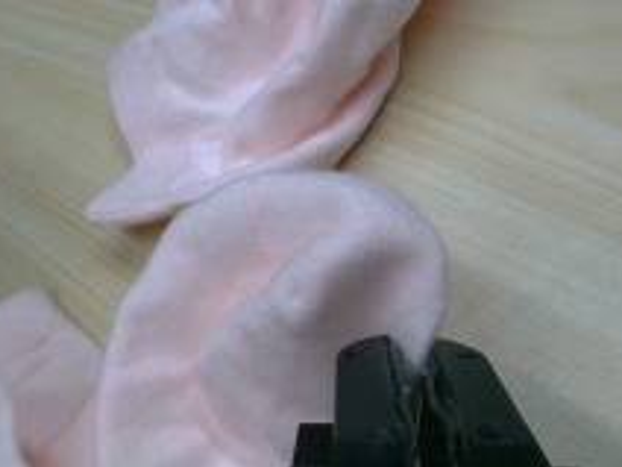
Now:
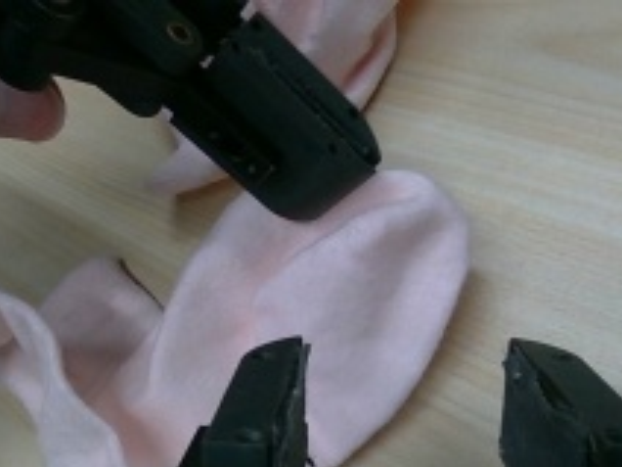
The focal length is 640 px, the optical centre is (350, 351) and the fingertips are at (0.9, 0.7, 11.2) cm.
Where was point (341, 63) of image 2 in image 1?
[333, 90]
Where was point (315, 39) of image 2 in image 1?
[304, 61]
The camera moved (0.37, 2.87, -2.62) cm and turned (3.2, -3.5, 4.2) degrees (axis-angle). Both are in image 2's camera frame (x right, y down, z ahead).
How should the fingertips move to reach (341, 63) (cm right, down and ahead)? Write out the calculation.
In image 1: (333, 90)
Lens distortion: small
Without the rotation = (333, 90) rotated by (-3.2, 3.5, -4.2) degrees = (355, 131)
Shift in y = 131 − 63 = 68 px
Pixels from centre = 131 − 351 = -220 px
Depth = (focal length × move down − pixels from centre × move ahead) / shift = (640 × 2.87 − (-220) × (-2.62)) / 68 = (1836.8 − 576.4) / 68 = 1260.4 / 68 = 18.5 cm
Right of the camera = (x − centre x) × depth / focal length = (341 − 350) × 18.5 / 640 = -0.3 cm
Down from the camera = (y − centre y) × depth / focal length = (63 − 351) × 18.5 / 640 = -8.3 cm
From the fingertips = (right, down, depth) − fingertips = (-0.3, -8.3, 18.5) − (0.9, 0.7, 11.2) = (-1.2, -9.0, 7.3) cm
Is that point where the fingertips would close? no
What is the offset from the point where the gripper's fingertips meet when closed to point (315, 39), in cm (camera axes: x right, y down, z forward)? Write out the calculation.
In image 1: (304, 61)
Lens distortion: small
Without the rotation = (304, 61) rotated by (-3.2, 3.5, -4.2) degrees = (325, 107)
Shift in y = 107 − 39 = 68 px
Pixels from centre = 107 − 351 = -244 px
Depth = (focal length × move down − pixels from centre × move ahead) / shift = (640 × 2.87 − (-244) × (-2.62)) / 68 = (1836.8 − 639.28) / 68 = 1197.52 / 68 = 17.6 cm
Right of the camera = (x − centre x) × depth / focal length = (315 − 350) × 17.6 / 640 = -1.0 cm
Down from the camera = (y − centre y) × depth / focal length = (39 − 351) × 17.6 / 640 = -8.6 cm
From the fingertips = (right, down, depth) − fingertips = (-1.0, -8.6, 17.6) − (0.9, 0.7, 11.2) = (-1.9, -9.3, 6.4) cm
Is that point where the fingertips would close? no
